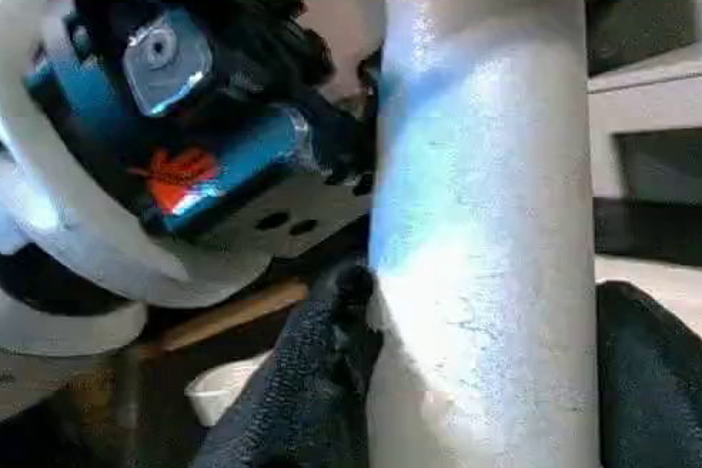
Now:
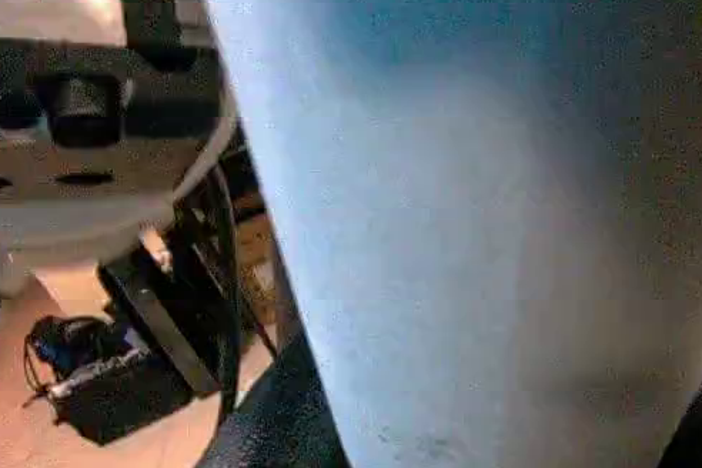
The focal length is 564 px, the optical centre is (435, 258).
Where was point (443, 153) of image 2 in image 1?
out of view
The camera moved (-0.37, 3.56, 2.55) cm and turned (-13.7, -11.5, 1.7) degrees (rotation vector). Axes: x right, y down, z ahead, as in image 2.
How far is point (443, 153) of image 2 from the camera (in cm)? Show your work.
In image 1: out of view, so can't triangulate
Depth ~ 4.2 cm
